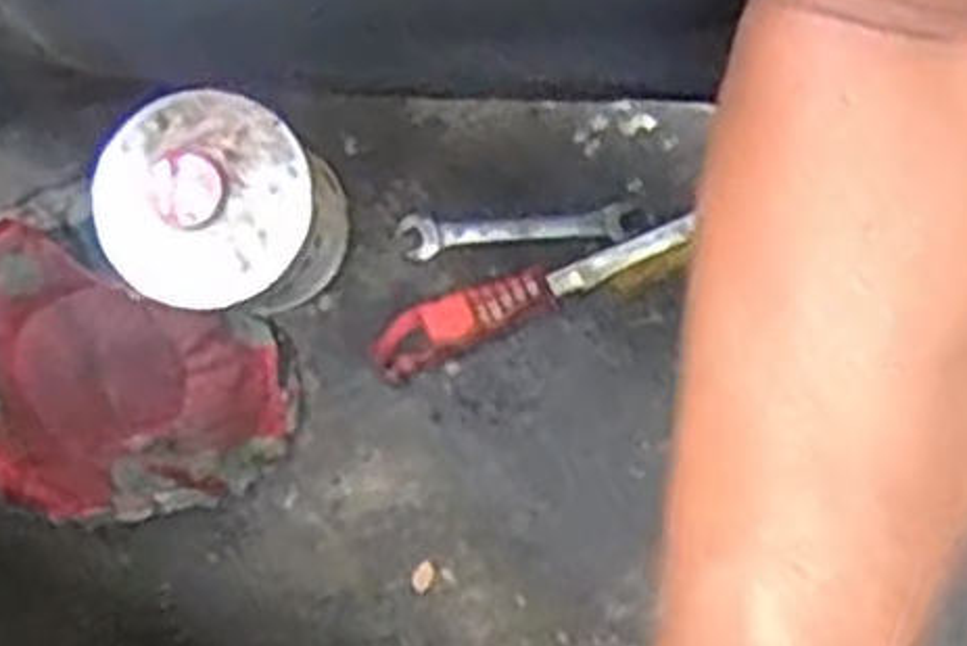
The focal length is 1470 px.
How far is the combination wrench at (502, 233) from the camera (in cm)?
76.5
